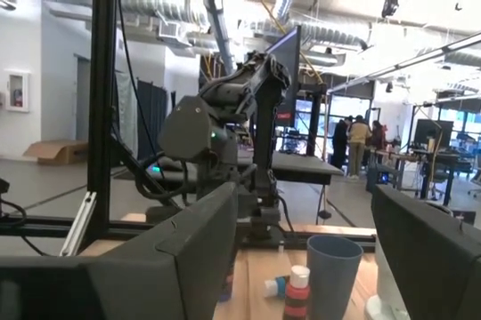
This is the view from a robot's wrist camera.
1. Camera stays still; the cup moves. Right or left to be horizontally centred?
left
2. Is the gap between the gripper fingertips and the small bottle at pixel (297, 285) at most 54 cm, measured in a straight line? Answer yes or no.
Yes.
